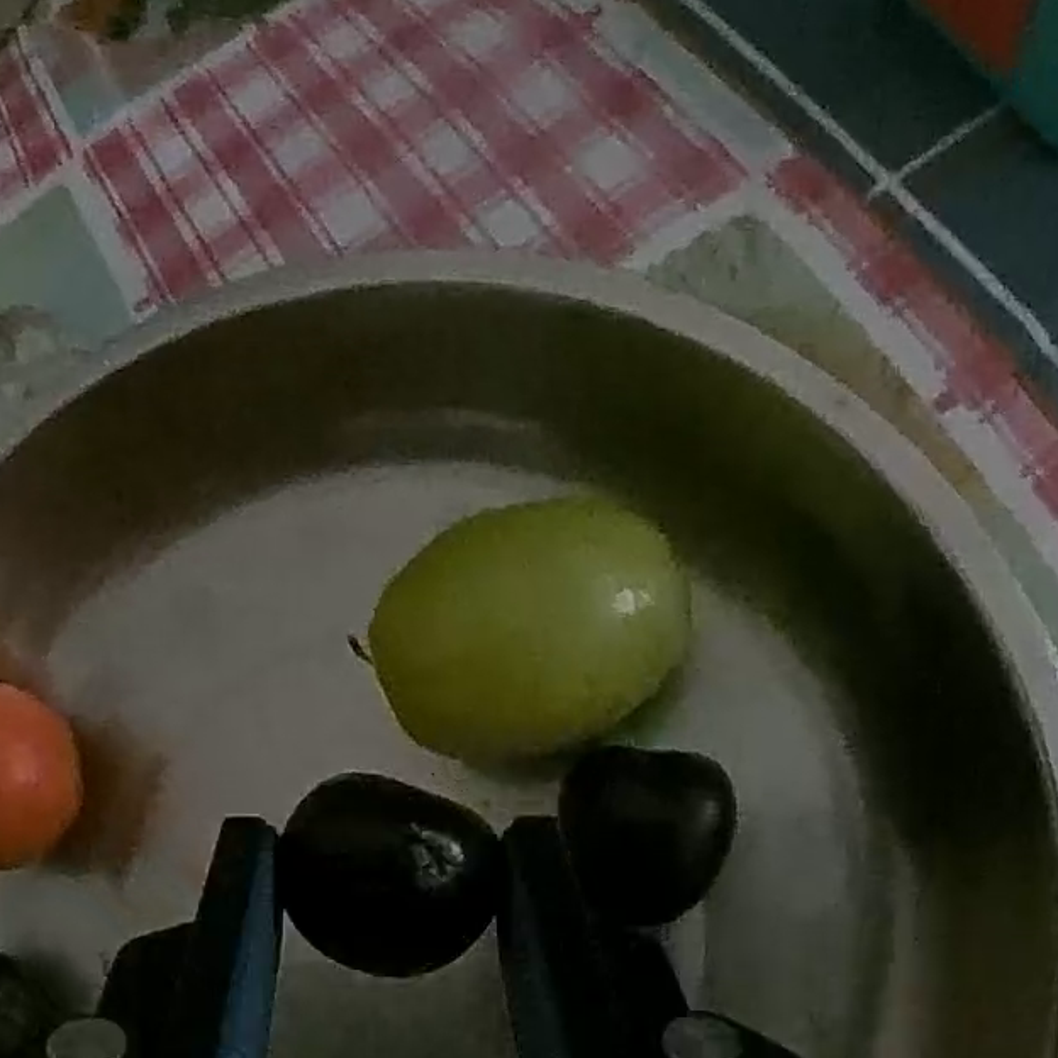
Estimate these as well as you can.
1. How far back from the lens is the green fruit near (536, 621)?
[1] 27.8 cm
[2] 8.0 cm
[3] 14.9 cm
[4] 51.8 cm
3
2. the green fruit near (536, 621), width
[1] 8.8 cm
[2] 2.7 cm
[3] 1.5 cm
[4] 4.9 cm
4
